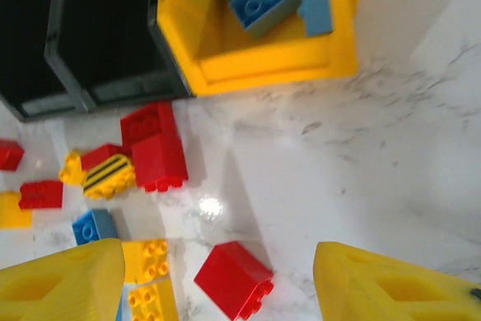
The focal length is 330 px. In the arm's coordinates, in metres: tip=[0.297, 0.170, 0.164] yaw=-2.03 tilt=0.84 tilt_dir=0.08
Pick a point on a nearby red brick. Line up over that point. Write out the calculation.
Nearby red brick: pixel (234, 282)
Spot straight below the gripper: (330, 236)
Error right in the picture ≈ -0.056 m
Error up in the picture ≈ -0.029 m
Picture right, in the arm's axes = (cos(yaw), sin(yaw)) = (cos(-2.03), sin(-2.03)) = (-0.443, -0.896)
Picture up, in the arm's axes = (-sin(yaw), cos(yaw)) = (0.896, -0.443)
Move = error right × picture right + error up × picture up = -0.056 × (-0.443, -0.896) + (-0.029) × (0.896, -0.443) = (-0.001, 0.063) m
Target = tip + move = (0.297, 0.170) + (-0.001, 0.063) = (0.296, 0.233) m
Length of the move = √((-0.001)² + 0.063²) = 0.063 m
Lined up before the move (within 0.02 m)? 0.063 ≥ 0.02, so no
